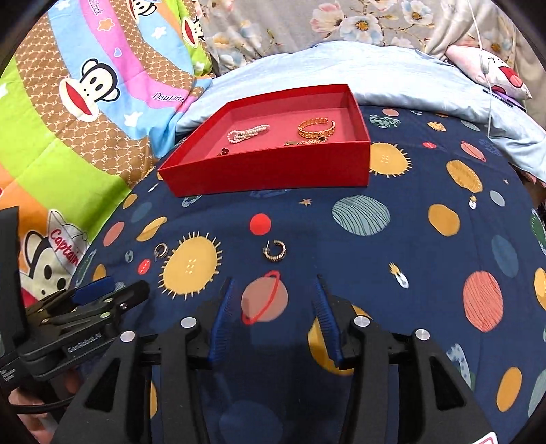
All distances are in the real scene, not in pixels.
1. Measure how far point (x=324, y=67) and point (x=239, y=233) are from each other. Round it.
63 cm
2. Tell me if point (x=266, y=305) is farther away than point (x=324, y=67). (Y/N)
N
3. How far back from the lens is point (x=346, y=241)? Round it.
16 cm
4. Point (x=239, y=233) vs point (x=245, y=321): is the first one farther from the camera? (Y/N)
Y
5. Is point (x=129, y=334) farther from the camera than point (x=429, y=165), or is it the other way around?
point (x=429, y=165)
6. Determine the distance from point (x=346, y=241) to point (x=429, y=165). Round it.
15 cm
